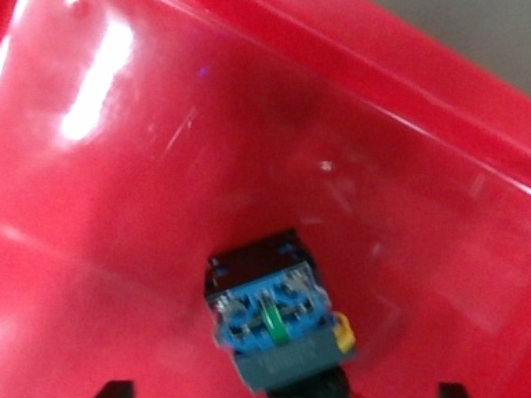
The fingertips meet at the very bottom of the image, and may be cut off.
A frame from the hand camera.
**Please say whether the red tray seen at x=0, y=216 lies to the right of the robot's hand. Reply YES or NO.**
NO

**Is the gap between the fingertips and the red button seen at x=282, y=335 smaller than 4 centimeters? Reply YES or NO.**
YES

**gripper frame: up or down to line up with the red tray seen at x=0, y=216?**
up

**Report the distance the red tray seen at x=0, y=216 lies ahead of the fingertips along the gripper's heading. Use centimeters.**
~0.5 centimeters

